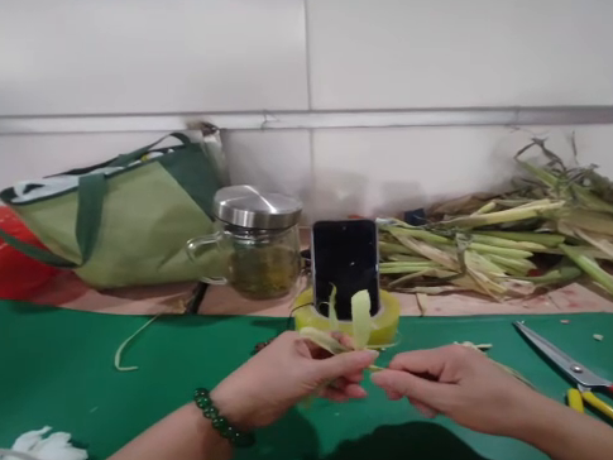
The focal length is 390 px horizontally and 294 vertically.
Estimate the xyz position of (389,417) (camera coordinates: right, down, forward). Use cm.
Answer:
(7.4, 21.9, 31.7)

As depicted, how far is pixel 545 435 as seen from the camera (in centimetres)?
21.7

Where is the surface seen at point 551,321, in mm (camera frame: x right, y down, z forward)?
(305, 149, 459)

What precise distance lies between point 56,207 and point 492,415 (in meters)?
0.507

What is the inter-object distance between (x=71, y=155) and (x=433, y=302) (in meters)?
0.626

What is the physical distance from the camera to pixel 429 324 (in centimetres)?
46.4

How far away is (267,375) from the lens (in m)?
0.252

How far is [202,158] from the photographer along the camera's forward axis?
605mm

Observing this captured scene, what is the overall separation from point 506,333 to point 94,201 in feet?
1.667

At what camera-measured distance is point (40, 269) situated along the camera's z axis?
0.648 metres

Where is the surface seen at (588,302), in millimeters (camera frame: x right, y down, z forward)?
(390, 132, 513)

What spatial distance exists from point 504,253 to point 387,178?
0.286m

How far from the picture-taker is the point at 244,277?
0.526m

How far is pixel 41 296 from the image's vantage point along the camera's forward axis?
595mm

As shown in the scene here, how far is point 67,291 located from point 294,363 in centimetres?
48.8

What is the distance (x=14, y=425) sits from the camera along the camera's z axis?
32.9 cm

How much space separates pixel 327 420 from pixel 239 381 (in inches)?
5.21

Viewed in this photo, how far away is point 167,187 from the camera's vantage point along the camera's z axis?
1.683ft
